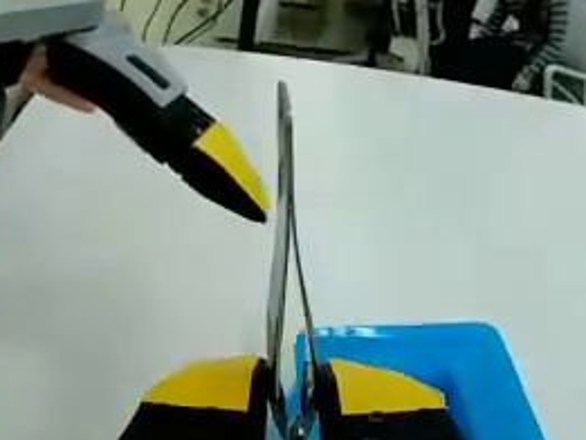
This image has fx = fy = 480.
**Give me the direct distance from point [75, 290] to point [207, 3]. In centimetres, please. Format: JSON**
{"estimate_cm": 340.7}

**Less than 100 cm from the camera: is that where point [398, 75] is? Format: JSON**
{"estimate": true}

**Depth-wise, point [75, 290] or point [398, 209]: which comes first? Format: JSON**
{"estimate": "point [75, 290]"}

**What's the distance to point [580, 10] from the camera position in centimetres? Format: JSON**
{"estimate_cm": 171.3}

